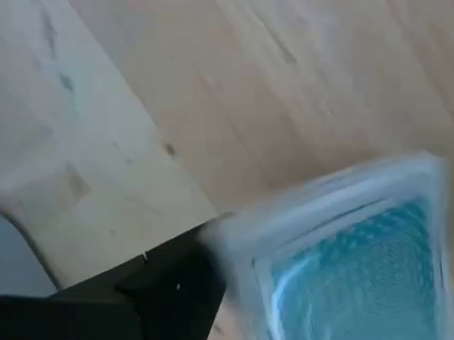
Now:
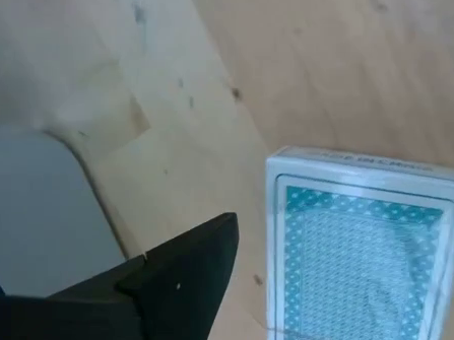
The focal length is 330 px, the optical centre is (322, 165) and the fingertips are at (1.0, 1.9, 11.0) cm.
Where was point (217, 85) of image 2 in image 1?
[152, 145]
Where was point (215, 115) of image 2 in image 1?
[153, 172]
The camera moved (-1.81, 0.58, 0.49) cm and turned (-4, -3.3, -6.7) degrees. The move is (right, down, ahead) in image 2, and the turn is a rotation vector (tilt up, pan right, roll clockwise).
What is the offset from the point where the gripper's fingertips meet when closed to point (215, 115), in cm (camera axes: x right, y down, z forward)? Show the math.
In image 1: (153, 172)
Lens distortion: small
Without the rotation = (153, 172) rotated by (4, 3.3, 6.7) degrees = (177, 131)
Shift in x = 177 - 215 = -38 px
Pixels from centre = 177 - 322 = -145 px
Depth = (focal length * move right - pixels from centre * move ahead) / shift = (330 * (-1.81) - (-145) * 0.49) / (-38) = (-597.3 - (-71.05)) / (-38) = -526.25 / (-38) = 13.8 cm
Right of the camera = (x - centre x) * depth / focal length = (215 - 322) * 13.8 / 330 = -4.5 cm
Down from the camera = (y - centre y) * depth / focal length = (115 - 165) * 13.8 / 330 = -2.1 cm
Offset = (right, down, depth) - fingertips = (-4.5, -2.1, 13.8) - (1.0, 1.9, 11.0) = (-5.5, -4.0, 2.8) cm
Between the fingers? no
